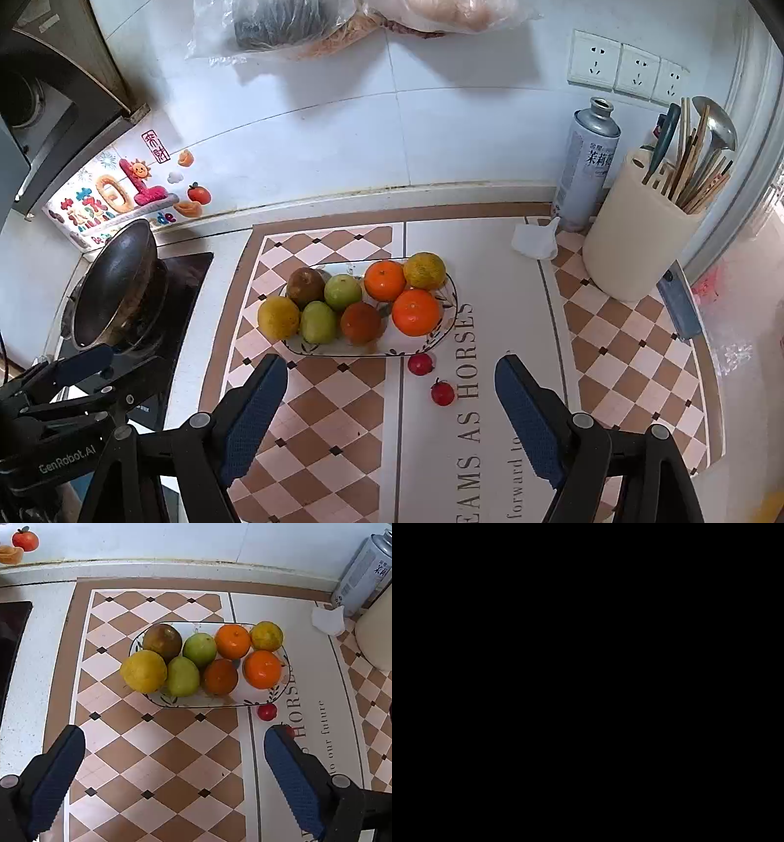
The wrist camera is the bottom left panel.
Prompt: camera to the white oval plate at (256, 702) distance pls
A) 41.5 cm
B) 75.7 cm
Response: A

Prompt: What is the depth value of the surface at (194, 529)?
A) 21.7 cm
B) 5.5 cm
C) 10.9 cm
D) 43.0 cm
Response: D

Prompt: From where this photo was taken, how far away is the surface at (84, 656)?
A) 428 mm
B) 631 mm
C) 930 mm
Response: A

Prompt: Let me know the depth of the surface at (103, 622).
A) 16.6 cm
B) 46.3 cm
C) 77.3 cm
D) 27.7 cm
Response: B

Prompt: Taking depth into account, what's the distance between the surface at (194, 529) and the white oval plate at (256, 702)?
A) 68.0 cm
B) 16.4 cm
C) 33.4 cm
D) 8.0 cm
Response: C

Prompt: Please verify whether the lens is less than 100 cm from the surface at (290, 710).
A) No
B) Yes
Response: B

